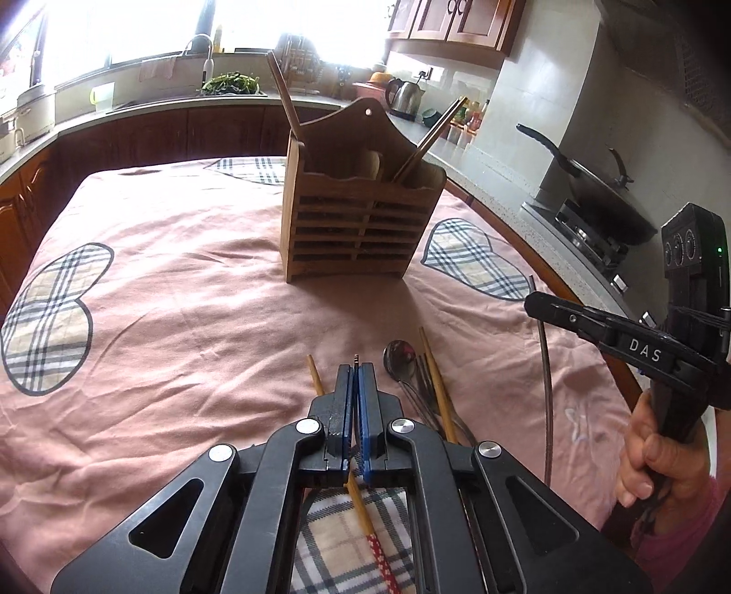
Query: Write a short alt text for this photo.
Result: A black gripper reaches over utensils on a pink tablecloth in a kitchen, with a wooden holder standing behind them.
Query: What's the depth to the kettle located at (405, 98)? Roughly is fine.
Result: 1205 mm
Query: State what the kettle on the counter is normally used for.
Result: Boiling water
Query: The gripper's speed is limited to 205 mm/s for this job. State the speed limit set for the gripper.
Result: The gripper's speed limit is 205 mm/s.
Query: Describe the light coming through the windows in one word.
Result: Bright
